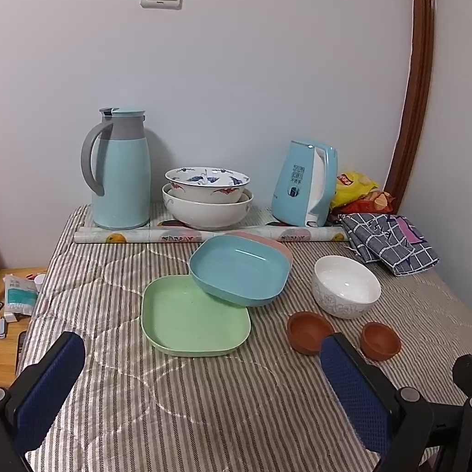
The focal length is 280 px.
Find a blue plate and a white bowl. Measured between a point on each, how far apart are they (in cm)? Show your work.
Blue plate: at (239, 270), depth ≈ 44.0 cm
White bowl: at (346, 286), depth ≈ 45.1 cm
Gap in the image plane ≈ 19.8 cm
Depth gap = 45.1 - 44.0 = 1.1 cm
Total distance = √(gap in the image plane² + depth gap²) = √(19.8² + 1.1²) = 19.8 cm
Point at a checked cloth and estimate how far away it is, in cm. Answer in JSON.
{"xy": [387, 242], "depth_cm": 57.0}
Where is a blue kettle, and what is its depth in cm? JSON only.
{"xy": [307, 182], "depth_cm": 59.1}
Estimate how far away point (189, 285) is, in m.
0.427
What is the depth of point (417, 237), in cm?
60.7
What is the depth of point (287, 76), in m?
0.579
